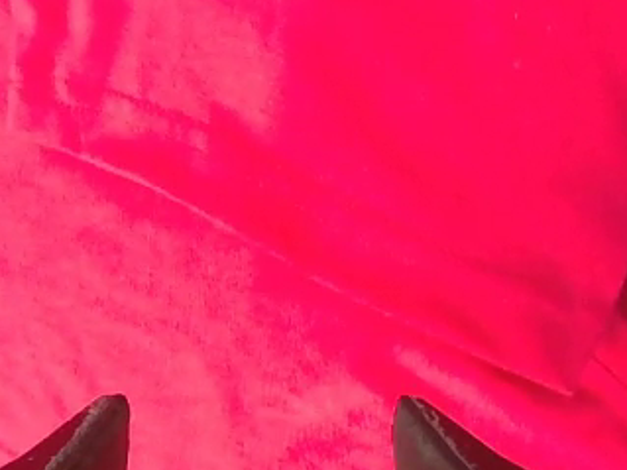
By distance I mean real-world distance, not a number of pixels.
Could you work out the distance between pixel (12, 34) and pixel (565, 449)?

roughly 194 millimetres

how far apart pixel (500, 154) and pixel (427, 292)

roughly 40 millimetres

Tell me the distance between pixel (118, 347) and pixel (246, 258).

roughly 56 millimetres

Could you estimate how far pixel (427, 292) is from the camera?

roughly 204 millimetres

Estimate depth: pixel (118, 347).

roughly 242 millimetres

400 millimetres — is pixel (500, 154) closer than that to the camera?

yes

what is distance of pixel (352, 404) to the camera

roughly 221 millimetres

